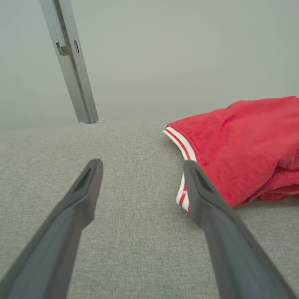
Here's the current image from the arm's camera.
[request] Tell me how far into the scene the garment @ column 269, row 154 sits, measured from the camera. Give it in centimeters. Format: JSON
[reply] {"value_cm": 18}
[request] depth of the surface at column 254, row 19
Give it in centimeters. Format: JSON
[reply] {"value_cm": 59}
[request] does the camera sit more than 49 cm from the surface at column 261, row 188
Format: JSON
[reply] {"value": false}
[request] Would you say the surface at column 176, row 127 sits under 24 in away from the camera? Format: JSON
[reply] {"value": true}
